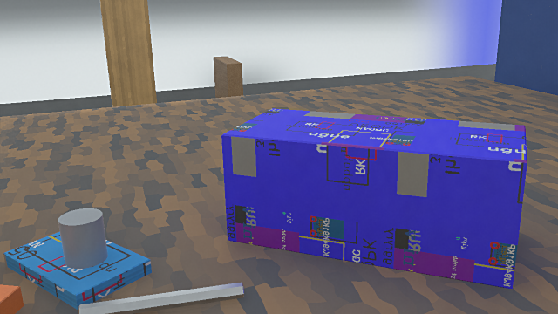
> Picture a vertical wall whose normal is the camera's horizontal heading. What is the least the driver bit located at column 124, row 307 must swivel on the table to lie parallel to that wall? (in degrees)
13
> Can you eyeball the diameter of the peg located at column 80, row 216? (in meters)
0.023
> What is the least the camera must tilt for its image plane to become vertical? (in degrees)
17
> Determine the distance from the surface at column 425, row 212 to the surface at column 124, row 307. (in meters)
0.161
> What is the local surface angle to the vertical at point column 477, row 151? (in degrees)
90
